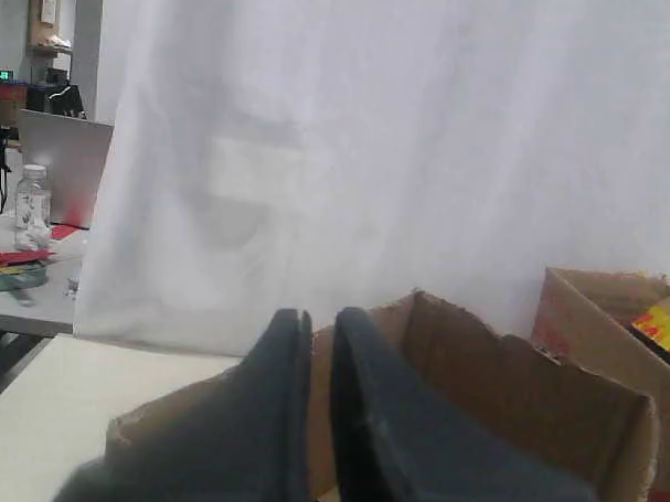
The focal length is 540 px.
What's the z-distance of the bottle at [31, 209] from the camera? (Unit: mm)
1092 mm.
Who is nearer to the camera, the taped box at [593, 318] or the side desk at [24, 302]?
The taped box.
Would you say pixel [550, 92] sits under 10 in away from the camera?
No.
